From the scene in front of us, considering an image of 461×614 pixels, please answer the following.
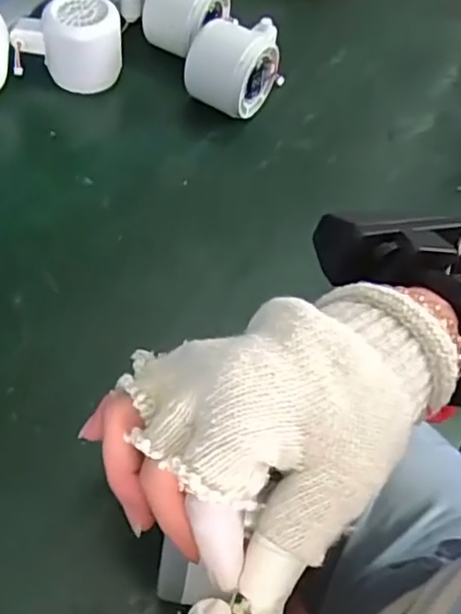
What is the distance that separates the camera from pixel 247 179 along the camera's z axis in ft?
1.549

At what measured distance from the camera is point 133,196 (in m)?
0.443

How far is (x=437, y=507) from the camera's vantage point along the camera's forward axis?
1.614 ft

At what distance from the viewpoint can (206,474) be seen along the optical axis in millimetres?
214

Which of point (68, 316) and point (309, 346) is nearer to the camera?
point (309, 346)

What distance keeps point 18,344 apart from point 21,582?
137 mm

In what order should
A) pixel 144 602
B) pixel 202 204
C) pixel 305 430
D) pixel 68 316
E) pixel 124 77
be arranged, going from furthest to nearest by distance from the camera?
pixel 124 77
pixel 202 204
pixel 68 316
pixel 144 602
pixel 305 430

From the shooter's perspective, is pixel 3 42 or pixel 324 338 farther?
pixel 3 42

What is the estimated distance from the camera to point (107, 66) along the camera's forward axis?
0.488m

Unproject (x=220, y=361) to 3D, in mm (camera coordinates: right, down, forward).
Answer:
(-4, 20, 229)

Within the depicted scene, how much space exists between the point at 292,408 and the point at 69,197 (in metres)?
0.284

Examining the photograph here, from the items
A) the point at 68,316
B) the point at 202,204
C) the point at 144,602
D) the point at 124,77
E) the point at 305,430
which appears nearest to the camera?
the point at 305,430

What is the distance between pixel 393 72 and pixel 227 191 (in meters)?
0.221

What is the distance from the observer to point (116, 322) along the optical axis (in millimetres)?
389

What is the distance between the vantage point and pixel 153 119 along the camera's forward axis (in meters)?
0.503

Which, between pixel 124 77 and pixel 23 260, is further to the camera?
pixel 124 77

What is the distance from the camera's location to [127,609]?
0.286 meters

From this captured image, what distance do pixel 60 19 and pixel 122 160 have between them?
119 millimetres

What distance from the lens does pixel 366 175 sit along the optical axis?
1.597ft

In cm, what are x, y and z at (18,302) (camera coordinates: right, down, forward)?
(-13.2, -0.3, 38.4)

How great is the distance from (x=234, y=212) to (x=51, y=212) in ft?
0.423

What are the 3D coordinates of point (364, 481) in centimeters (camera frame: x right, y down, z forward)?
(4.8, 6.3, 22.7)

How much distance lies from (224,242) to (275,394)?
240mm
